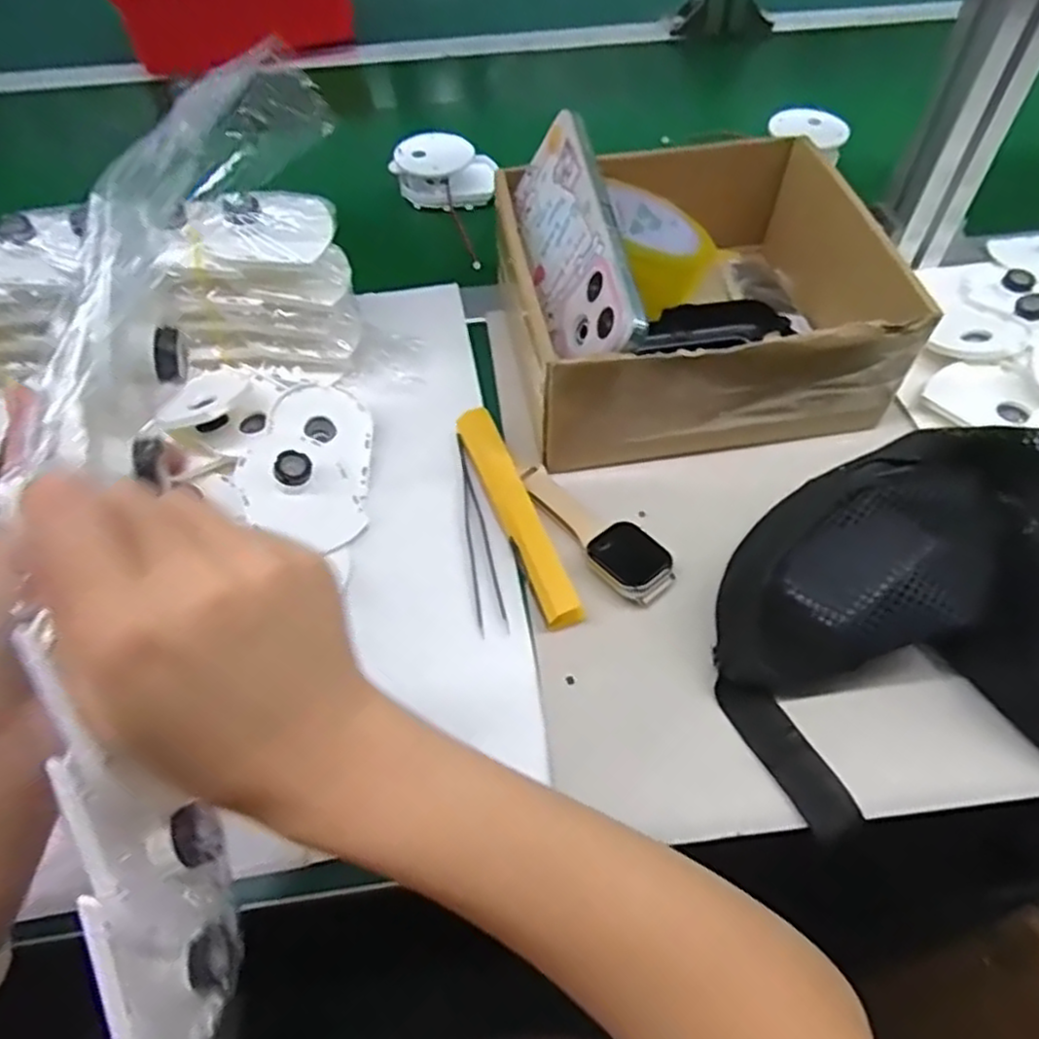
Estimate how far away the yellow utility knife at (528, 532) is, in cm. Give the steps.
Opposite edges: (466, 411), (570, 626)
True size parallel to the image plane ≈ 13.0 cm
Size in pixels = √((570 - 466)² + (626 - 411)²) = 239 px
Focal length ≈ 720 px
Distance from the camera = focal length · true size / size in pixels = 720 · 13.0 / 239 = 39.2 cm
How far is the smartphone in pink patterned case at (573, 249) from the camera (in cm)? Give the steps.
Opposite edges: (557, 115), (629, 349)
True size parallel to the image plane ≈ 13.6 cm
Size in pixels = √((629 - 557)² + (349 - 115)²) = 245 px
Distance from the camera = focal length · true size / size in pixels = 720 · 13.6 / 245 = 40.0 cm
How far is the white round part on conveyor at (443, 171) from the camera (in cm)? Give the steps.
Opposite edges: (388, 168), (498, 168)
True size parallel to the image plane ≈ 9.0 cm
Size in pixels = 498 - 388 = 110 px
Distance from the camera = focal length · true size / size in pixels = 720 · 9.0 / 110 = 58.9 cm
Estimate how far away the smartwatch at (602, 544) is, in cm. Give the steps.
Opposite edges: (532, 466), (661, 595)
True size parallel to the image plane ≈ 9.9 cm
Size in pixels = √((661 - 532)² + (595 - 466)²) = 182 px
Distance from the camera = focal length · true size / size in pixels = 720 · 9.9 / 182 = 39.2 cm
